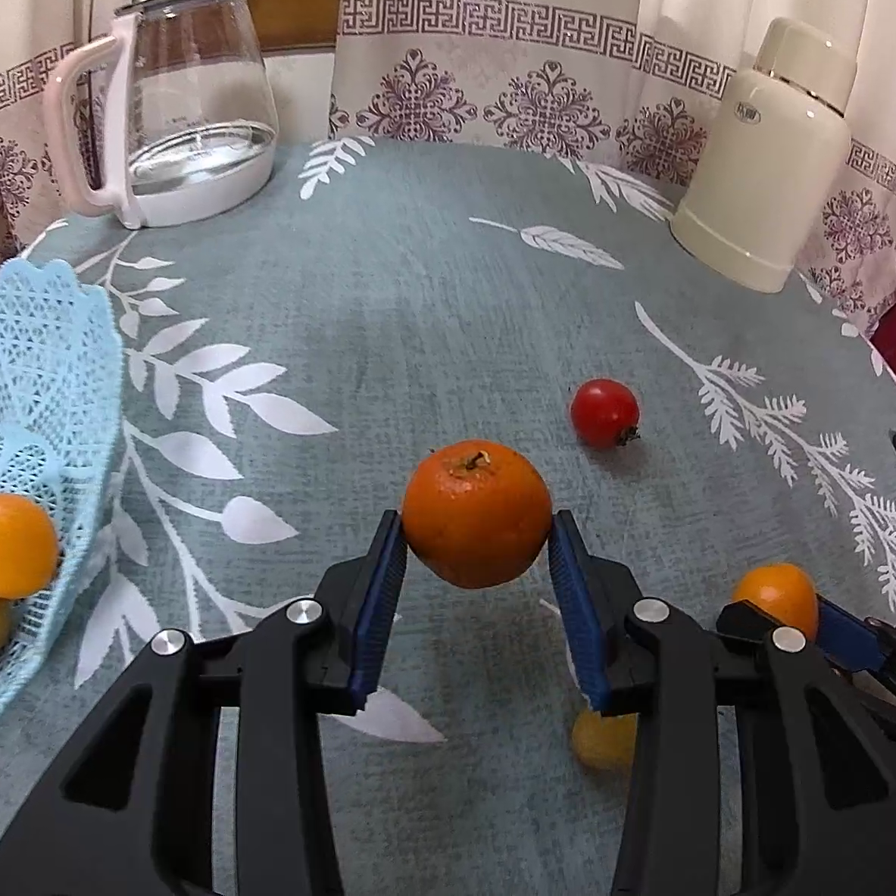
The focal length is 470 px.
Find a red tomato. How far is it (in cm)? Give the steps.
Pixel: (604, 411)
Endpoints: (604, 378), (604, 449)
Size in the image = 449 − 378 = 71 px
Physical size ≈ 3.0 cm
Depth = focal length × physical size / size in the image = 470 × 3.0 / 71 = 19.9 cm
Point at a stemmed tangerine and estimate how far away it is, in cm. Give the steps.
Pixel: (477, 513)
Endpoints: (411, 476), (540, 550)
Size in the image = √((540 − 411)² + (550 − 476)²) = 149 px
Physical size ≈ 3.7 cm
Depth = focal length × physical size / size in the image = 470 × 3.7 / 149 = 11.7 cm
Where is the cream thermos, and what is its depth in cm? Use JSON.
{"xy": [771, 154], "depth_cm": 27.2}
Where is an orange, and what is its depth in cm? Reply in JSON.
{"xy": [775, 595], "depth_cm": 12.9}
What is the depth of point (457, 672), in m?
0.129
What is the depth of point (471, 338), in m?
0.230
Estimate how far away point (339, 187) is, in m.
0.332
